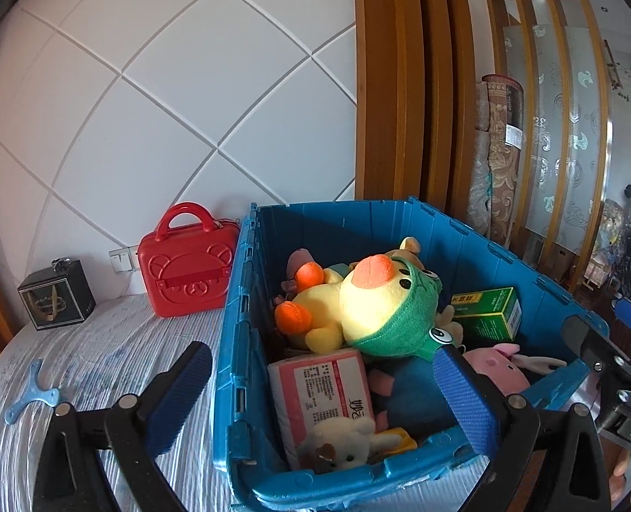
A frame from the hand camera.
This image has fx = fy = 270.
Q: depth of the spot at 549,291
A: As far as I can tell, the spot at 549,291 is 25.7 cm from the camera.
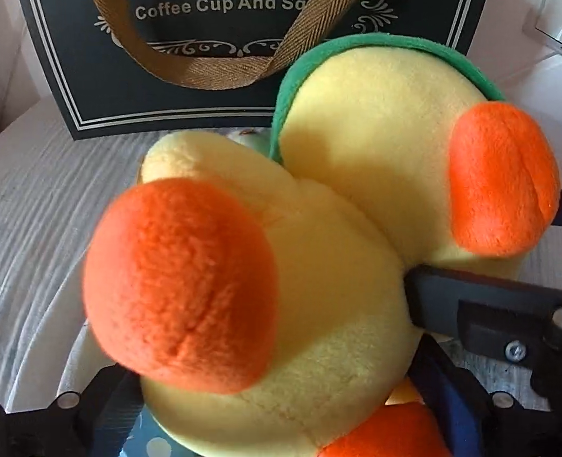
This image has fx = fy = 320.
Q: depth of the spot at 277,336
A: As far as I can tell, the spot at 277,336 is 6.4 cm from the camera.
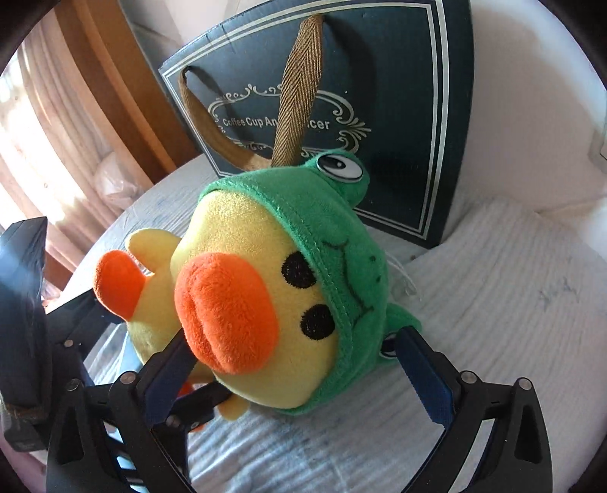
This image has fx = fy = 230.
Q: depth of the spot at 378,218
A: As far as I can tell, the spot at 378,218 is 17.0 cm from the camera.
